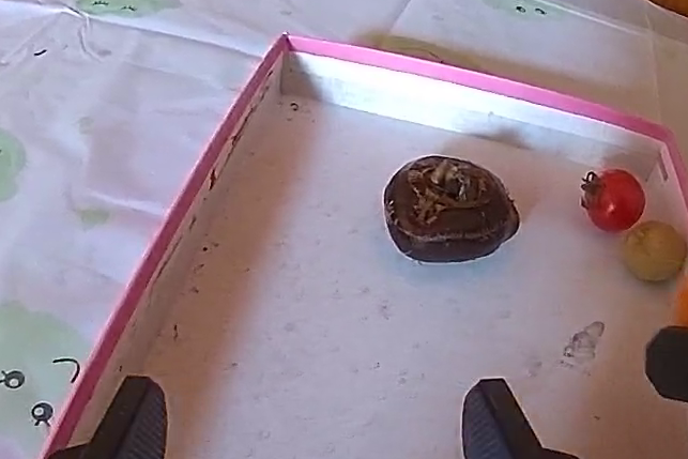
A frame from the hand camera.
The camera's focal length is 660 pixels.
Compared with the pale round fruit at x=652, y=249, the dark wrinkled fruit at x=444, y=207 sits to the left in the photo.
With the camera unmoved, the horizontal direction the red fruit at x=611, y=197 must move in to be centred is left.
